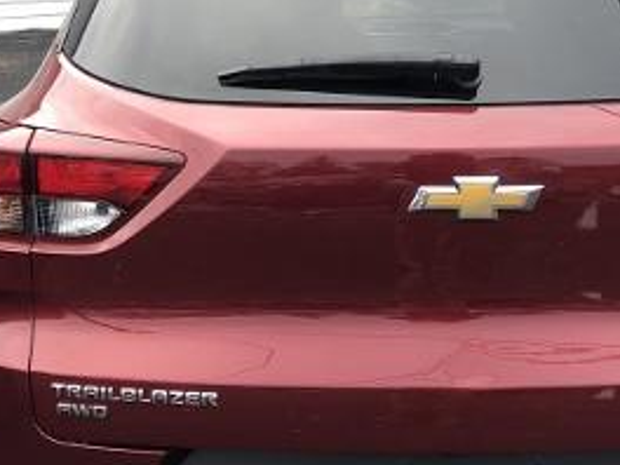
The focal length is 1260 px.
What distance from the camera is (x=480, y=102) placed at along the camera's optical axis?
213 centimetres

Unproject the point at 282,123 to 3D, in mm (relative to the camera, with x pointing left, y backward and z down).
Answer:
(45, -2120, -184)

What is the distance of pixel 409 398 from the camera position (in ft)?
6.80

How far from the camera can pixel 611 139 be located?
207cm

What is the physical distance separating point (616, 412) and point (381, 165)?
1.83 feet

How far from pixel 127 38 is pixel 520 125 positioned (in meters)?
0.74

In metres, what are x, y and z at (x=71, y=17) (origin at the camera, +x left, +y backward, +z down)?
(0.47, -2.51, -0.43)

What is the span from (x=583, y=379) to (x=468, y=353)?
0.19m

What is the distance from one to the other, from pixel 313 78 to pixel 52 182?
48 centimetres

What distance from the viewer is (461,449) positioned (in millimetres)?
2087

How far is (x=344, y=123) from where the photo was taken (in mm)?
2106

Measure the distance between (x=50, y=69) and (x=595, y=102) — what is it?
103cm

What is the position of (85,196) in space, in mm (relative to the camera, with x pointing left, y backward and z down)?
(380, -2163, -63)

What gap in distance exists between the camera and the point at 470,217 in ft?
6.77

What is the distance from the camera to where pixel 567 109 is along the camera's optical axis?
211cm

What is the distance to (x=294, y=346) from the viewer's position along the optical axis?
6.93 feet

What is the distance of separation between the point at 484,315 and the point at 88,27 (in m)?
0.94

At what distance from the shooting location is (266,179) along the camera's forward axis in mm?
2091
